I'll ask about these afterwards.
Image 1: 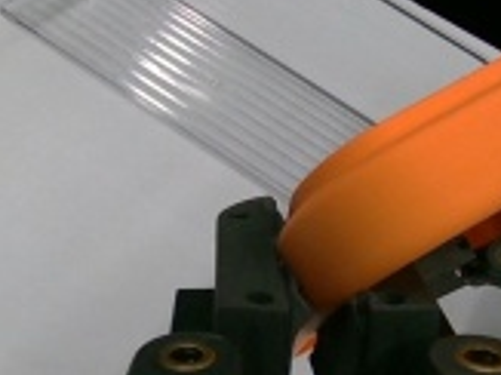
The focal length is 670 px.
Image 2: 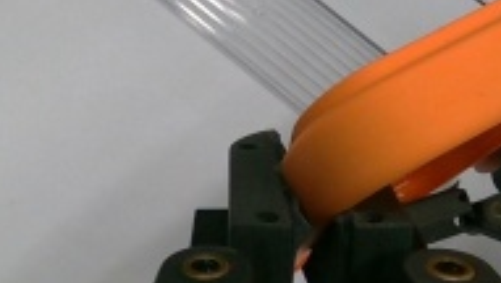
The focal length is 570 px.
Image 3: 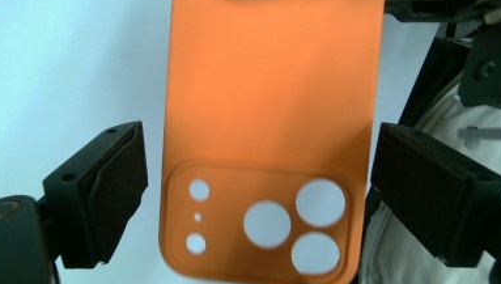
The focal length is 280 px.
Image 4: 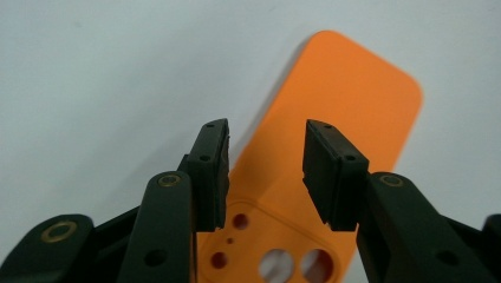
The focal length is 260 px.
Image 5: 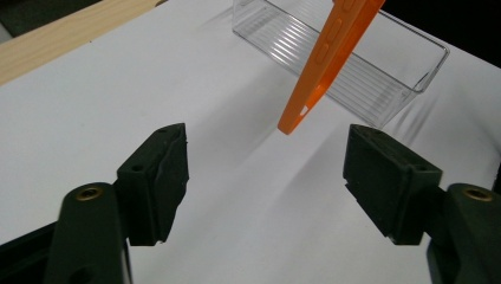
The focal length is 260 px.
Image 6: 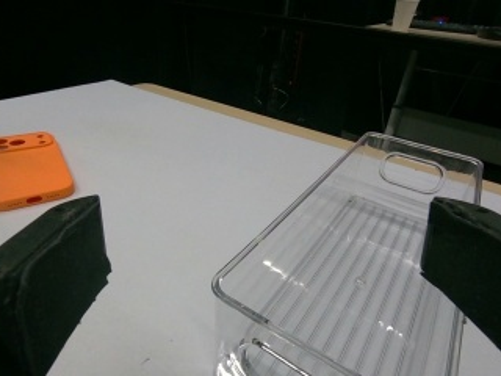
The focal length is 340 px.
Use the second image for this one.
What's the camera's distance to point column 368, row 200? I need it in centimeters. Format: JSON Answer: {"answer_cm": 9.4}
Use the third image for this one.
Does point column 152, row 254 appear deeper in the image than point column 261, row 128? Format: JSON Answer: {"answer": true}
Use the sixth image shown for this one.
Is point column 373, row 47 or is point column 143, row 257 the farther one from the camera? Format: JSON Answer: {"answer": "point column 373, row 47"}
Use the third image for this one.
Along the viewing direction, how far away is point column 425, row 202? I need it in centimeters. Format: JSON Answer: {"answer_cm": 7.5}
